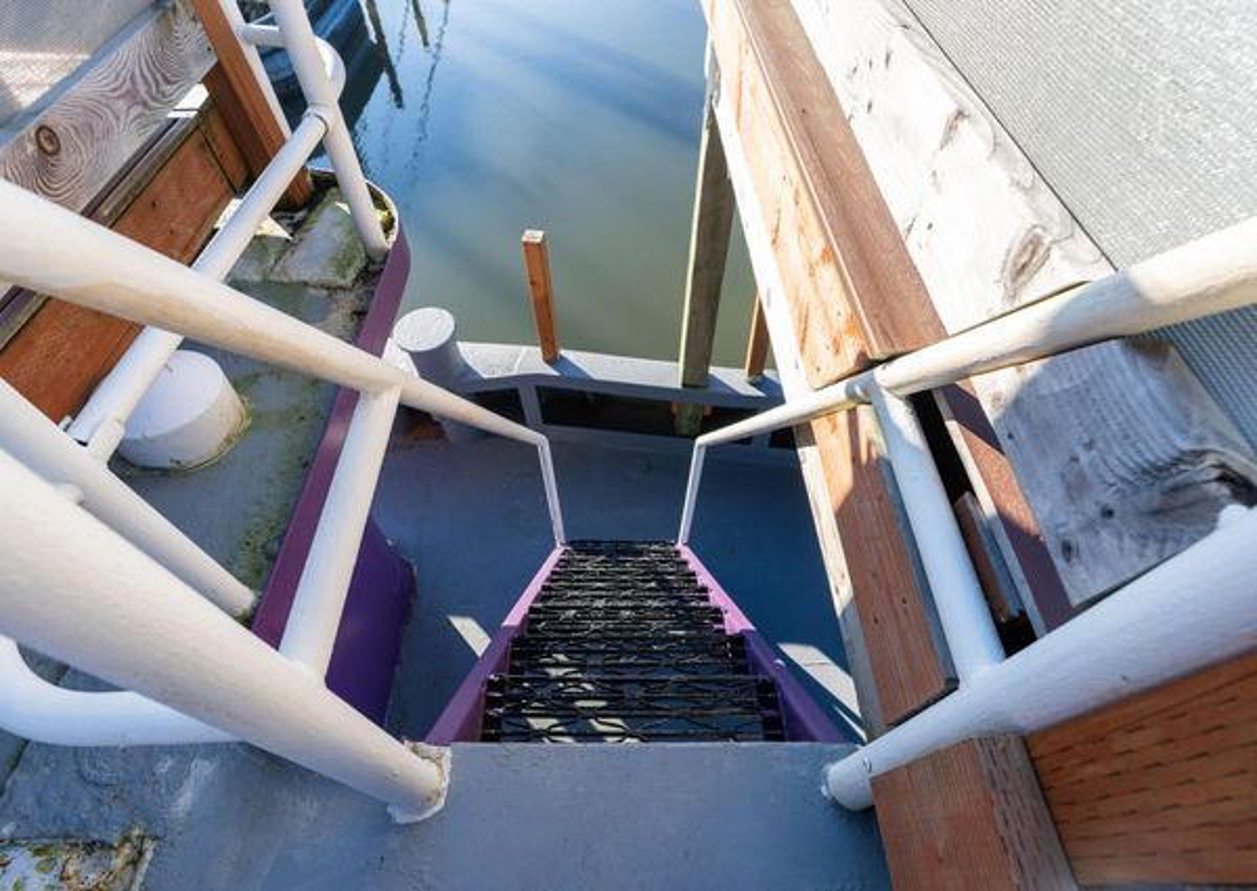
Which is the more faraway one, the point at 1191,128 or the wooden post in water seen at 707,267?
Comparing how far the point at 1191,128 and the wooden post in water seen at 707,267 are from the camera, the farther is the wooden post in water seen at 707,267.
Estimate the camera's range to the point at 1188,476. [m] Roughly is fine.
In camera coordinates, the point at 1188,476 has a depth of 1.0 meters.
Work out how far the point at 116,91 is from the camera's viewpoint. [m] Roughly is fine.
As far as I can tell, the point at 116,91 is 1.8 meters from the camera.
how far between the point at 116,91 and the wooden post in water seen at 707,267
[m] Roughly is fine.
Measured point to point, the point at 116,91 and the wooden post in water seen at 707,267 are 2.9 meters apart.
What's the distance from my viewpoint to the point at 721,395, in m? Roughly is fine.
The depth at the point at 721,395 is 4.4 meters.
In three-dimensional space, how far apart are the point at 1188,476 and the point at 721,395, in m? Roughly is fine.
The vector from the point at 1188,476 to the point at 721,395 has a length of 3.5 meters.
